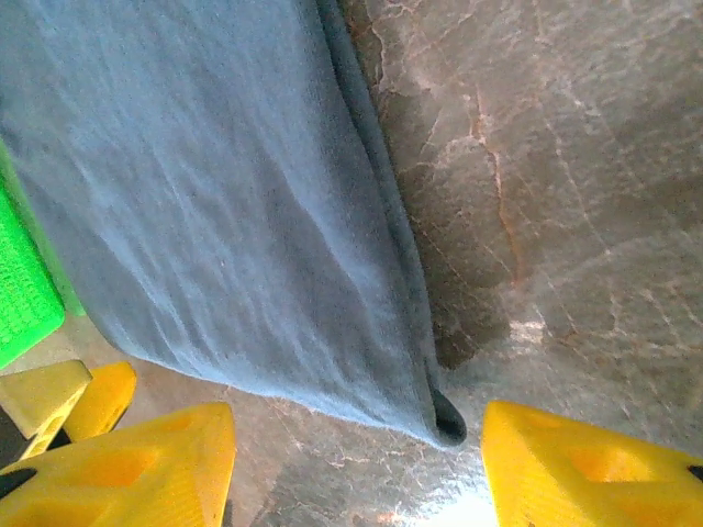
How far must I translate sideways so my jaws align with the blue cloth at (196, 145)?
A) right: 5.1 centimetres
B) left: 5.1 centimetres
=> B) left: 5.1 centimetres
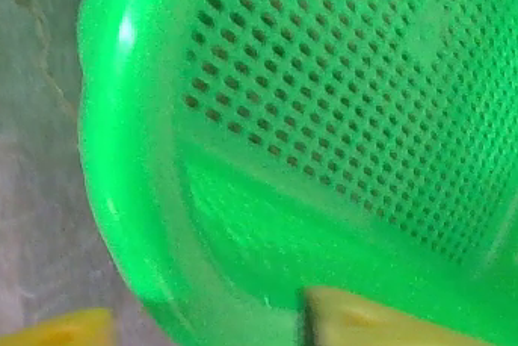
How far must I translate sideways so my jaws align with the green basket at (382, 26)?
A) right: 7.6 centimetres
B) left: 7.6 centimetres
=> A) right: 7.6 centimetres
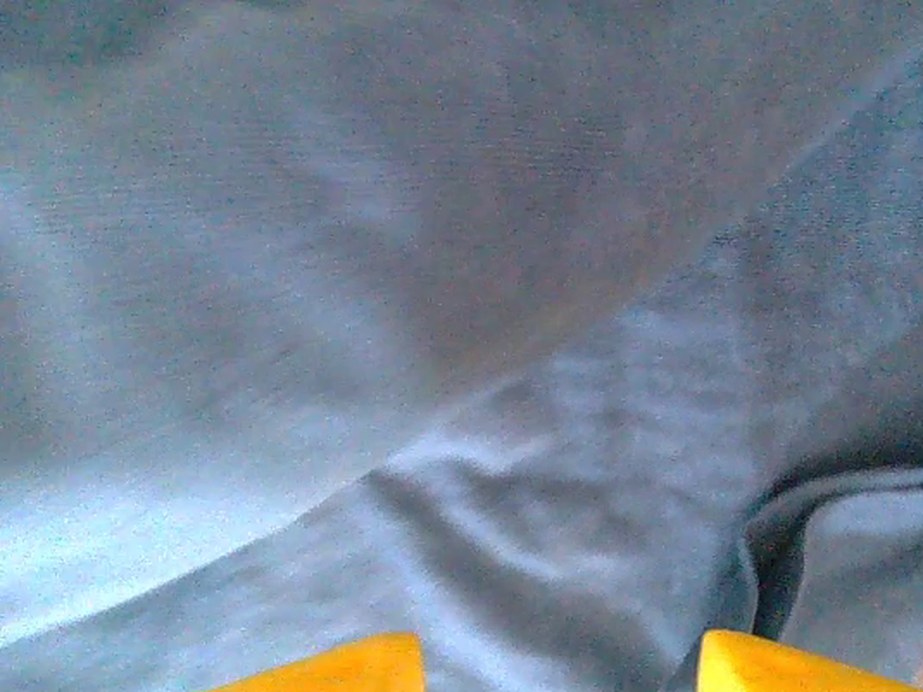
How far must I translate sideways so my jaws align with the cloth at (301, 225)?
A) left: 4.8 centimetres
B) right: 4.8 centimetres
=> A) left: 4.8 centimetres
